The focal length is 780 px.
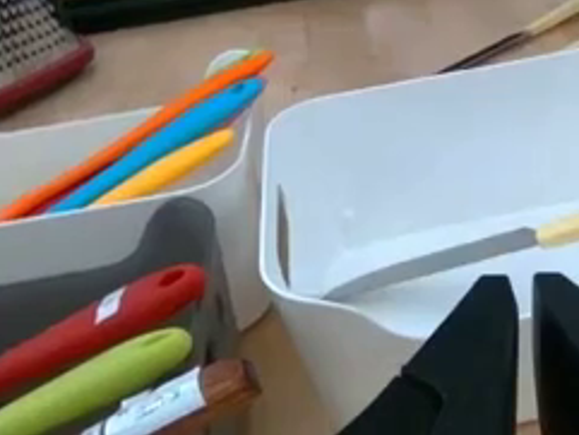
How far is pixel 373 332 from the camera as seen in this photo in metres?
0.243

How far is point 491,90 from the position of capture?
1.117 feet

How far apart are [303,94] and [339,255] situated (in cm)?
19.9

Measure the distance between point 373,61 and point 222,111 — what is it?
0.251 metres

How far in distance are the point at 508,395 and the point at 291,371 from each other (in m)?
0.264

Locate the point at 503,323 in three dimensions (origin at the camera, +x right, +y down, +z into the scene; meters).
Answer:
(0.024, 0.012, 0.086)

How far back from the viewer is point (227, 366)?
19.5 centimetres

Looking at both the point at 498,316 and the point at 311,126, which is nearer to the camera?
the point at 498,316

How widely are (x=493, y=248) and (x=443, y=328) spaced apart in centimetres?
23.7

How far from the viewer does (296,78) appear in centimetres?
57.0

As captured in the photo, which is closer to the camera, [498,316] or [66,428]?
[498,316]

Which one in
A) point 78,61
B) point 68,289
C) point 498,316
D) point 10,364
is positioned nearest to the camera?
point 498,316

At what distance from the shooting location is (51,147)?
0.443 meters

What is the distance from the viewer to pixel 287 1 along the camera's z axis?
719mm

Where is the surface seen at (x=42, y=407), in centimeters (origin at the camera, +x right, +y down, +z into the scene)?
(-6.7, 5.2, 23.8)

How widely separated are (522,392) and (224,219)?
13.0cm

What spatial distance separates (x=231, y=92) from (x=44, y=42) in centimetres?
34.8

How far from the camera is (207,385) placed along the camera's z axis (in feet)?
0.637

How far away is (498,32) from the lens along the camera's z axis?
567 mm

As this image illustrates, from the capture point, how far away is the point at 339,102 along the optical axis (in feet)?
1.126

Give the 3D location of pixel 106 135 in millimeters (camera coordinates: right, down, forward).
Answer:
(-93, -44, 431)

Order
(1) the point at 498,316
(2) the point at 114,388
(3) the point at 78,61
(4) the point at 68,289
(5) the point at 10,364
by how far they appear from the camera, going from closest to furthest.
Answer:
(1) the point at 498,316, (2) the point at 114,388, (5) the point at 10,364, (4) the point at 68,289, (3) the point at 78,61

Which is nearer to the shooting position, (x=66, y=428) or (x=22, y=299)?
(x=66, y=428)
